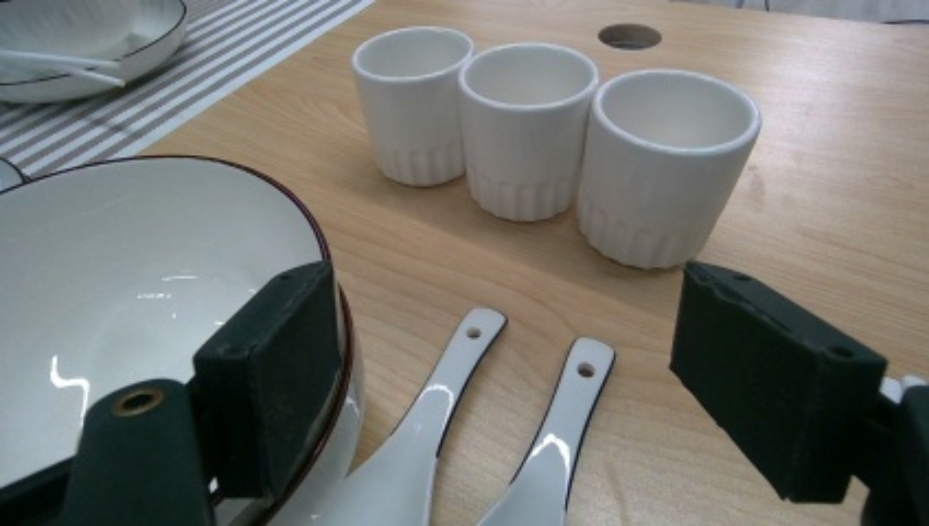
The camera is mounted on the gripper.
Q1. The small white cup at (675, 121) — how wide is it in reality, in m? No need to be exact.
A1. My estimate is 0.06 m.

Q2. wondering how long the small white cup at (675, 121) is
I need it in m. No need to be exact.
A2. It comes to about 0.09 m.

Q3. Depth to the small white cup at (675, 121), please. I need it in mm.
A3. Somewhere near 216 mm.

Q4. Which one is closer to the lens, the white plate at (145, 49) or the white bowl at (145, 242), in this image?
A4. It's the white bowl.

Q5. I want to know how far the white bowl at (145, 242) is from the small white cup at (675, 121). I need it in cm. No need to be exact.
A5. The distance is about 22 cm.

